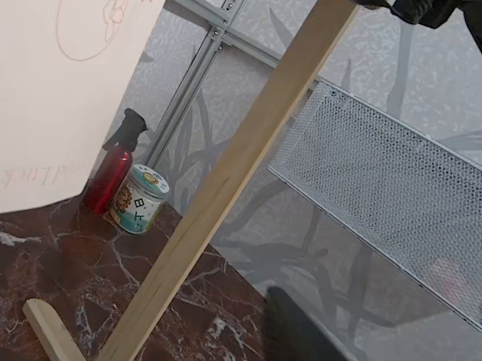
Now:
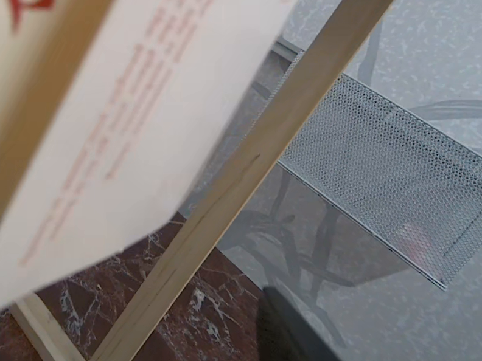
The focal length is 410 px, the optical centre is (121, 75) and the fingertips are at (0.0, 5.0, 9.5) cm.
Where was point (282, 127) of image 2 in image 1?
[246, 153]
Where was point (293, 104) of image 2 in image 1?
[254, 134]
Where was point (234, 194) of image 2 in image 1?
[208, 215]
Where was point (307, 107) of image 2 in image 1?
[268, 132]
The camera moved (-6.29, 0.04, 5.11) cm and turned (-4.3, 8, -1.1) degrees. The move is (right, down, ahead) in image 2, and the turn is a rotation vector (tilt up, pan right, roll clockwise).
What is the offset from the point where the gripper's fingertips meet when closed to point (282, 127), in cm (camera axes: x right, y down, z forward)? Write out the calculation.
In image 1: (246, 153)
Lens distortion: small
With the camera's turn undone = (246, 153) rotated by (4.3, -8, 1.1) degrees = (183, 121)
Disparity in x = 183 - 282 = -99 px
Pixels from centre = 183 - 121 = 62 px
Depth = (focal length * move right - pixels from centre * move ahead) / disparity = (410 * (-6.29) - 62 * 5.11) / (-99) = (-2578.9 - 316.82) / (-99) = -2895.72 / (-99) = 29.2 cm
Right of the camera: about 11.5 cm
Down from the camera: about 3.5 cm
From the fingertips = (right, down, depth) - fingertips = (11.5, 3.5, 29.2) - (0.0, 5.0, 9.5) = (11.5, -1.5, 19.7) cm
Between the fingers? no
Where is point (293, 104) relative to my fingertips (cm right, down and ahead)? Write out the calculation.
In image 1: (254, 134)
Lens distortion: small
With the camera's turn undone = (254, 134) rotated by (4.3, -8, 1.1) degrees = (191, 103)
Disparity in x = 191 - 293 = -102 px
Pixels from centre = 191 - 121 = 70 px
Depth = (focal length * move right - pixels from centre * move ahead) / disparity = (410 * (-6.29) - 70 * 5.11) / (-102) = (-2578.9 - 357.7) / (-102) = -2936.6 / (-102) = 28.8 cm
Right of the camera = (x - centre x) * depth / focal length = (293 - 121) * 28.8 / 410 = 12.1 cm
Down from the camera = (y - centre y) * depth / focal length = (104 - 75) * 28.8 / 410 = 2.0 cm
From the fingertips = (right, down, depth) - fingertips = (12.1, 2.0, 28.8) - (0.0, 5.0, 9.5) = (12.1, -3.0, 19.3) cm
Between the fingers? no
